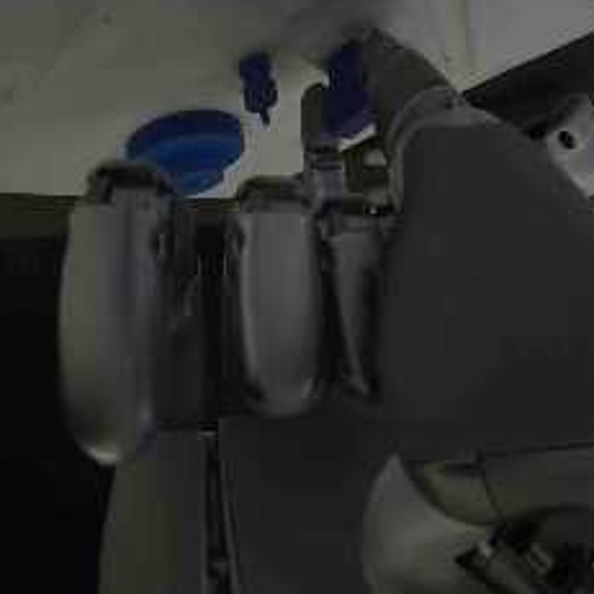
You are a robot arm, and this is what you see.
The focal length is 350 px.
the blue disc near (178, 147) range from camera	0.152m
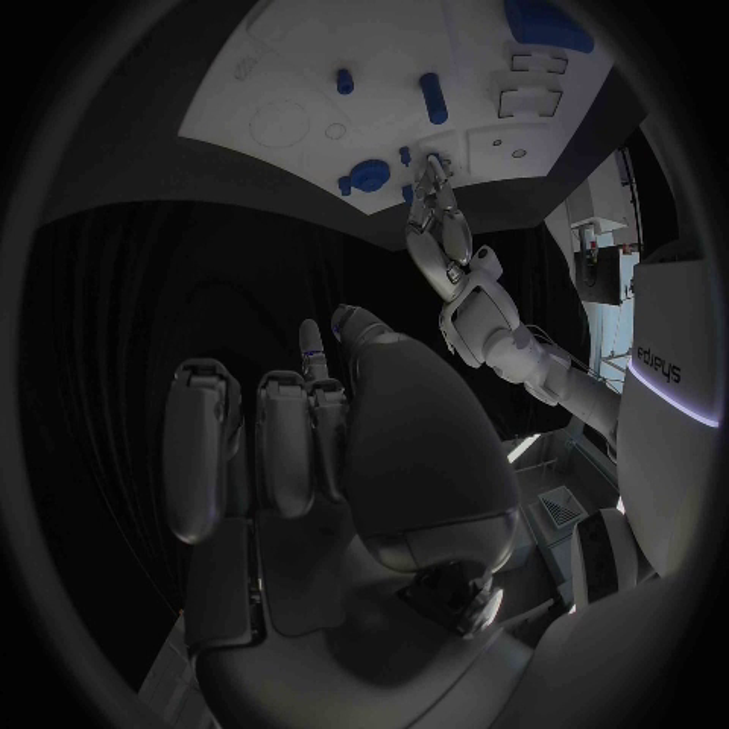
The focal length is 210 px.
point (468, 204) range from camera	0.396m
